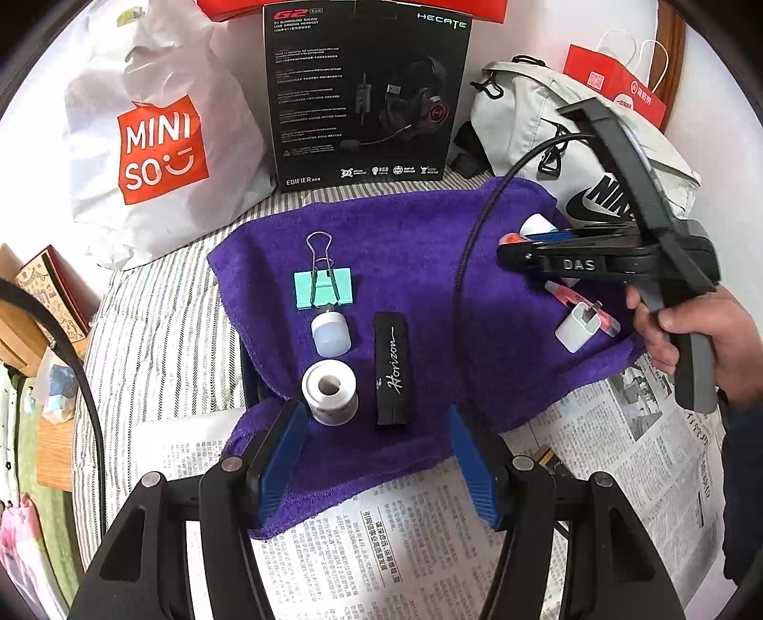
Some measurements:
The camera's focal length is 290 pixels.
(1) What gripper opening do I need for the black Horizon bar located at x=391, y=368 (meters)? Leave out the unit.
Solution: 0.021
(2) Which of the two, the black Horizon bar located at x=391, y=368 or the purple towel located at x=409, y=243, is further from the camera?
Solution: purple towel
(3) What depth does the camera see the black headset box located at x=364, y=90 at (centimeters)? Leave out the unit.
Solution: 22.4
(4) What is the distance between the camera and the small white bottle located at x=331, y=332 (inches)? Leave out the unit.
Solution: 7.0
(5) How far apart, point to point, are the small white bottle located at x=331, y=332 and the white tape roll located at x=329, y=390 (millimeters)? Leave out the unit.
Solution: 38
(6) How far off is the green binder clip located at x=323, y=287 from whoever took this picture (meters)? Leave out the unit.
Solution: 0.208
